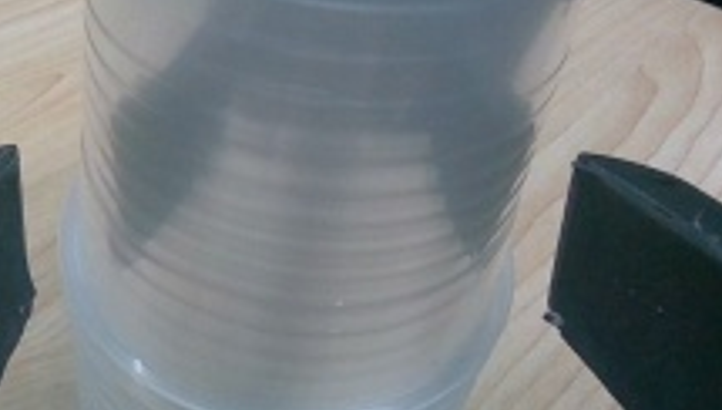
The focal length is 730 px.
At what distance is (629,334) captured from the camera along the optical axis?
9.5 centimetres

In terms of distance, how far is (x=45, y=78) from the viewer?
27.3cm

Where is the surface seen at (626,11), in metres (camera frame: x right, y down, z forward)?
(0.131, -0.098, 0.392)

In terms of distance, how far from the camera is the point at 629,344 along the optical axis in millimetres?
95

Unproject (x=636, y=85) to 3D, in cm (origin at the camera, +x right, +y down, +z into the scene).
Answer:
(11.7, -5.3, 34.2)

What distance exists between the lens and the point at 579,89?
0.331 metres

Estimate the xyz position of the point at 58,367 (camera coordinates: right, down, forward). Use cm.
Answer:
(-8.2, 4.5, 18.8)

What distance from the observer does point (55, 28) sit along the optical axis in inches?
11.78

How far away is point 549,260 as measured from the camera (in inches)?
9.99

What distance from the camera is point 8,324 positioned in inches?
3.35

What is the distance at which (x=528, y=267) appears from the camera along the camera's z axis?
0.250 metres

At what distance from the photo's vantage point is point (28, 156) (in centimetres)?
24.1
